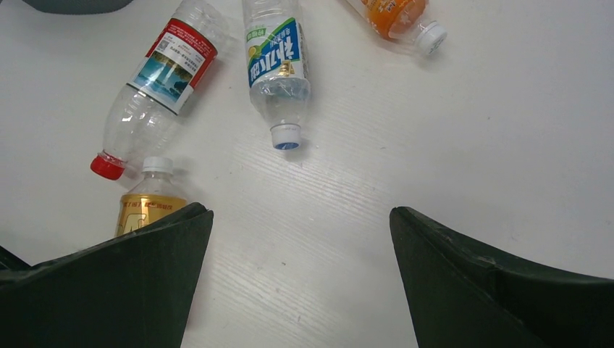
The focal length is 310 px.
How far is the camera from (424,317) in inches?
4.27

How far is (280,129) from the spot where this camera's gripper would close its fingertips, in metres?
0.183

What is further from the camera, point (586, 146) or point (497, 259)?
point (586, 146)

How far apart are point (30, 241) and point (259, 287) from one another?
0.299 metres

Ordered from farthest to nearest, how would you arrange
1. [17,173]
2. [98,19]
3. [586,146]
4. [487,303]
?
[98,19], [17,173], [586,146], [487,303]

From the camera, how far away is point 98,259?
8.0 centimetres

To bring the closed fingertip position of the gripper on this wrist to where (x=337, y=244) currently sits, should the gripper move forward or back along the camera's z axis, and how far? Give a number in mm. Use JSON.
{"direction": "forward", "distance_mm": 180}

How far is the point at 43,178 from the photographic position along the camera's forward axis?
399mm

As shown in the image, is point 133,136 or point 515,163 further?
point 133,136

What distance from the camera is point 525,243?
304mm

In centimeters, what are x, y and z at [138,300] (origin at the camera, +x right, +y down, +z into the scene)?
(-4.7, 3.6, 8.7)

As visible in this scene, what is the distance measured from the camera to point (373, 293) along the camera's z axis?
1.031 feet

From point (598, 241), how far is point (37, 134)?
66.1 cm

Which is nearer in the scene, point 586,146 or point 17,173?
point 586,146

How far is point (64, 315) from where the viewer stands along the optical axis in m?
0.061

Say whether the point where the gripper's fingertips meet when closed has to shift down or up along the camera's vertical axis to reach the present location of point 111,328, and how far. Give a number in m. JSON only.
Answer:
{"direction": "down", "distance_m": 0.020}

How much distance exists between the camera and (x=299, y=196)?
13.61 inches

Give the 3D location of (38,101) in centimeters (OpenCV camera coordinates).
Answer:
(-36.6, -9.8, 42.5)

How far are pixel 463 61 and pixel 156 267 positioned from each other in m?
0.374

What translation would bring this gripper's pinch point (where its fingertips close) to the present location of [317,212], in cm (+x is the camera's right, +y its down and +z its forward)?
(1.6, 2.5, 19.0)

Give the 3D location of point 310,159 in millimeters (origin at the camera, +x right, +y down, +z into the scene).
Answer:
(7, -15, 353)

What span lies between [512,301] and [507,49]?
376 mm

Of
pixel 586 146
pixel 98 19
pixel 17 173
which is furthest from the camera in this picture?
pixel 98 19

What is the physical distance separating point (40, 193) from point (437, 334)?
0.483 m

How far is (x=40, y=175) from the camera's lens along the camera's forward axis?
40.0 cm

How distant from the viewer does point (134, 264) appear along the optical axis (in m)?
0.085
